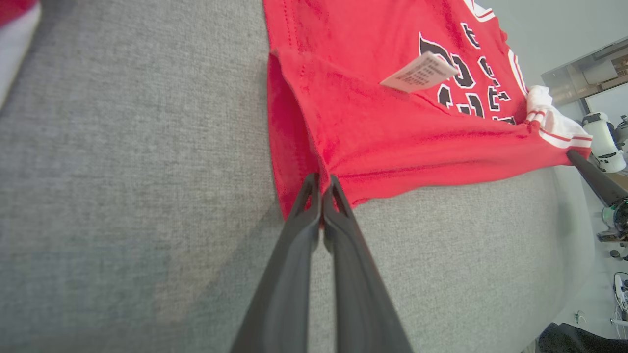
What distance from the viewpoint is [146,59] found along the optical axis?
0.300ft

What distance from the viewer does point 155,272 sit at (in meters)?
0.08

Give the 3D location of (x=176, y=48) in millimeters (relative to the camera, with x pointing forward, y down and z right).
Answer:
(98, -50, -57)

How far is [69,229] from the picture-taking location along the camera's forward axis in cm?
7.1

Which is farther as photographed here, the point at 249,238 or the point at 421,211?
the point at 421,211

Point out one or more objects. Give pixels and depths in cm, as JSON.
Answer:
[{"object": "care label", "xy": [421, 73], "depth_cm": 15.4}]

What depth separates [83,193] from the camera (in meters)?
0.07

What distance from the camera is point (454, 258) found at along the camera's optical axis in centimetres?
16.3

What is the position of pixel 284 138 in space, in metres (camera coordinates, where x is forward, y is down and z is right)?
(0.114, -0.015, -0.014)

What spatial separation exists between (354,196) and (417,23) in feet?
0.57

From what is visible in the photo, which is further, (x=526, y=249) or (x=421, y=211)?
(x=526, y=249)

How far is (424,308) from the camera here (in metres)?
0.14

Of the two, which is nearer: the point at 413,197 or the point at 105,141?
the point at 105,141

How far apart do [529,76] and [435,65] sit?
16.50 inches

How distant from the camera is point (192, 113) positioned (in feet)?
0.31

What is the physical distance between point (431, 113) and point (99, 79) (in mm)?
189

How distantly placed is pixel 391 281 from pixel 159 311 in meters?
0.11

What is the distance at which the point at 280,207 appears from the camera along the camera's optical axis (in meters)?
0.11
